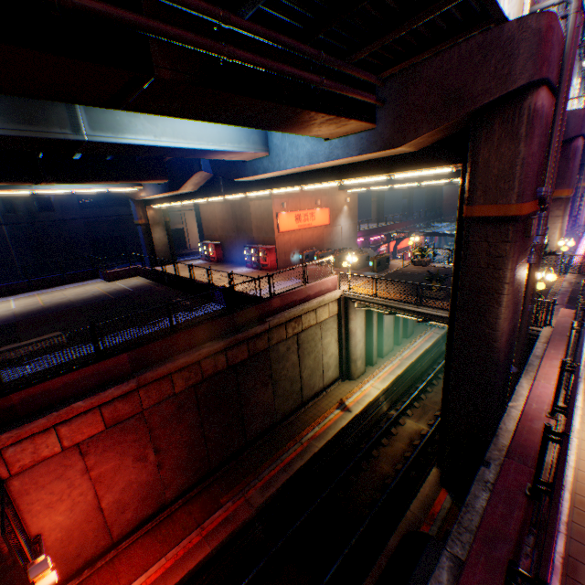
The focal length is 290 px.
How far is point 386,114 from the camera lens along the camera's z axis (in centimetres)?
933

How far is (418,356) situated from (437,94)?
1809 centimetres

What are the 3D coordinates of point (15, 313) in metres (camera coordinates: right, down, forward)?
(-17.93, 1.33, 18.97)

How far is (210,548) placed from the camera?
10.6 metres

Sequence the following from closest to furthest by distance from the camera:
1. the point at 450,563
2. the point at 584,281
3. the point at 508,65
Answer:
1. the point at 450,563
2. the point at 508,65
3. the point at 584,281

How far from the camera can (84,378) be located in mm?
9406

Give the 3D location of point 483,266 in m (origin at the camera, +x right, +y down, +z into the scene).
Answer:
(5.94, -0.81, 9.07)

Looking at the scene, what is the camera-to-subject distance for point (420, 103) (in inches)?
337

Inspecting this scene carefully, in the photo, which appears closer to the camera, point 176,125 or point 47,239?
point 176,125

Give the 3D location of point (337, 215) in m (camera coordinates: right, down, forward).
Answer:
(4.62, -7.88, 29.84)

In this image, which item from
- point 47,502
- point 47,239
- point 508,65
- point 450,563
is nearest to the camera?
point 450,563

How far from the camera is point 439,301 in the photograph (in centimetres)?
1507

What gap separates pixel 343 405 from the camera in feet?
56.8

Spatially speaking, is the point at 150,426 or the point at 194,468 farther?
the point at 194,468

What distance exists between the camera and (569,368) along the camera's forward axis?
5566 mm

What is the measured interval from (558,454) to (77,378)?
11.6 m

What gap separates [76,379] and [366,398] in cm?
1466

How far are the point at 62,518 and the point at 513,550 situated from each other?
40.6 feet

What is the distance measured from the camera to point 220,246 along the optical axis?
101 feet

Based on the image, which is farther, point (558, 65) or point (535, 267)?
point (535, 267)

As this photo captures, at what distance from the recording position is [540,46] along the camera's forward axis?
264 inches

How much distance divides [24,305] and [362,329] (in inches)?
925

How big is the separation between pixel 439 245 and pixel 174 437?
6398cm
